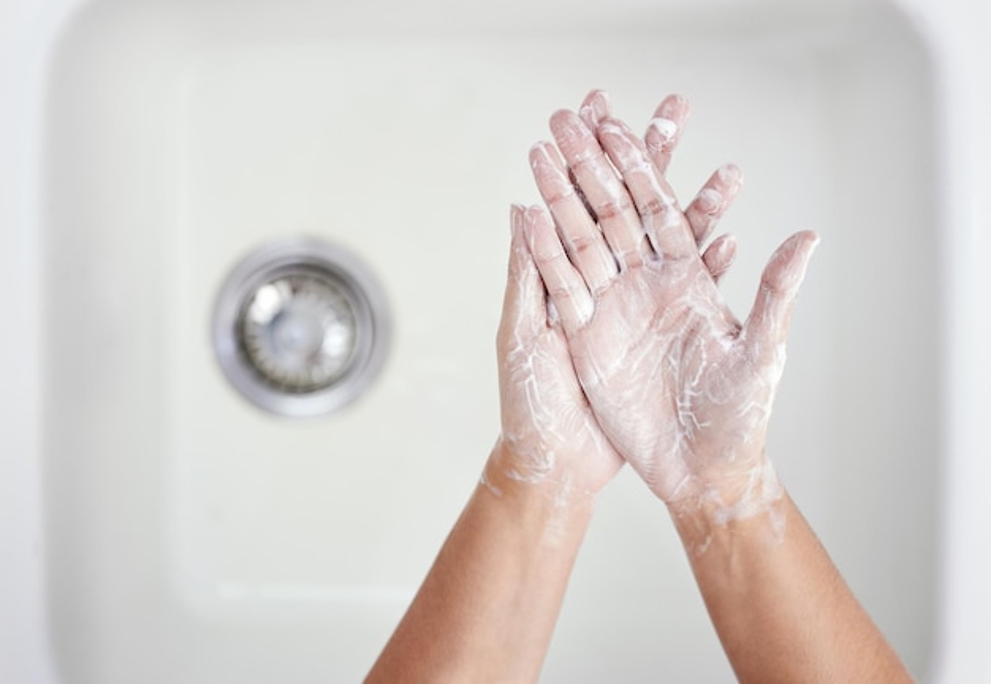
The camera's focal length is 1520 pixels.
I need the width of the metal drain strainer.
11.0 centimetres
